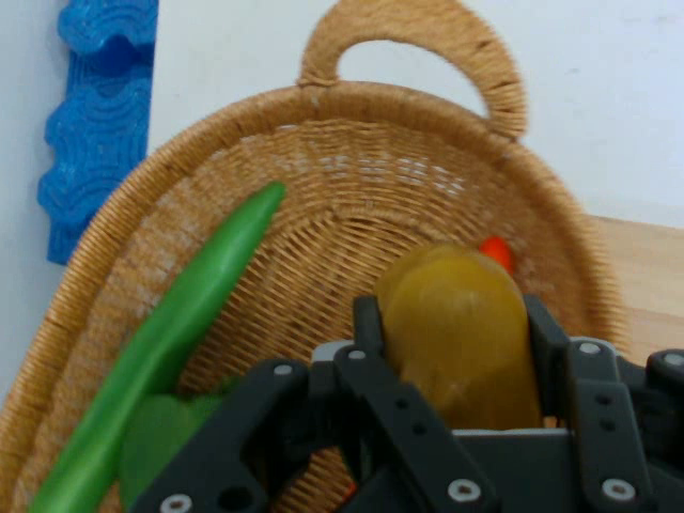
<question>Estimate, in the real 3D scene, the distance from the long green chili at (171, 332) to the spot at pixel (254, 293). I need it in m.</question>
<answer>0.055 m</answer>
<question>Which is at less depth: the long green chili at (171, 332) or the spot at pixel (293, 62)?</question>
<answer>the long green chili at (171, 332)</answer>
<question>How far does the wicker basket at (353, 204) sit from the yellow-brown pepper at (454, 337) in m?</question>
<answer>0.208 m</answer>
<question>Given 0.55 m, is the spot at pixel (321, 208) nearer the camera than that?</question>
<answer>yes</answer>
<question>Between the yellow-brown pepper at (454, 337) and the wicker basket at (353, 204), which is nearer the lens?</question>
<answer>the yellow-brown pepper</answer>
